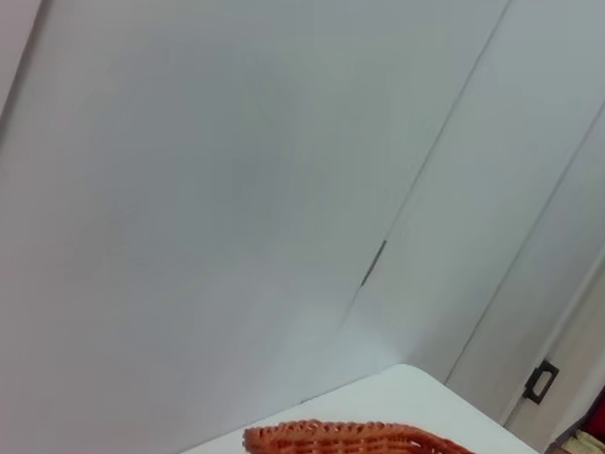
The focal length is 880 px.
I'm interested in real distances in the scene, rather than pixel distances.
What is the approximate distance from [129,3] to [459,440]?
1.961ft

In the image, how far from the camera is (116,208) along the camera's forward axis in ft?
1.322

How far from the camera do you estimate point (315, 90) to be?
47.9 centimetres

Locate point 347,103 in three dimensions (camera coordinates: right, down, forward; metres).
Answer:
(0.026, -0.072, 0.514)

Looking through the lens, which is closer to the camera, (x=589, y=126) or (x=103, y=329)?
(x=103, y=329)

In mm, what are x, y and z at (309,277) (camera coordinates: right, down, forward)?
(5, 35, 608)

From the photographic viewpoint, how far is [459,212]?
0.781 m

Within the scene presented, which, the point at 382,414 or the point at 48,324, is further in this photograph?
the point at 382,414

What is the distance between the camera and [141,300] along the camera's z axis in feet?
1.513

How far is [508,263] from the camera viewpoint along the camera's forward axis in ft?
3.363

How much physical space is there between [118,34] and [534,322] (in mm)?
1115

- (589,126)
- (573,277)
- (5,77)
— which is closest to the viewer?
(5,77)

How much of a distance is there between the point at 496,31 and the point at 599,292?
1.776m

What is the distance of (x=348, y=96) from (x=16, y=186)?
22.1 cm

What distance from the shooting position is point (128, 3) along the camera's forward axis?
340mm

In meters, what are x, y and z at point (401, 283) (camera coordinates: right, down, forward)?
(0.086, 0.049, 0.765)

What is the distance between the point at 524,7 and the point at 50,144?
0.409m

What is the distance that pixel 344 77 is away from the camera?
49.5 centimetres

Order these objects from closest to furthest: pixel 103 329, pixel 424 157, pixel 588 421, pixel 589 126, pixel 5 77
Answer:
pixel 5 77, pixel 103 329, pixel 424 157, pixel 589 126, pixel 588 421

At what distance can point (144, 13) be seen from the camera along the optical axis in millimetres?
350

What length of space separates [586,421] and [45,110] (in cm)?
282.0

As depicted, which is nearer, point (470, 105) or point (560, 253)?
point (470, 105)

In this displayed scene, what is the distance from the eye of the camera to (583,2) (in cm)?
72.9
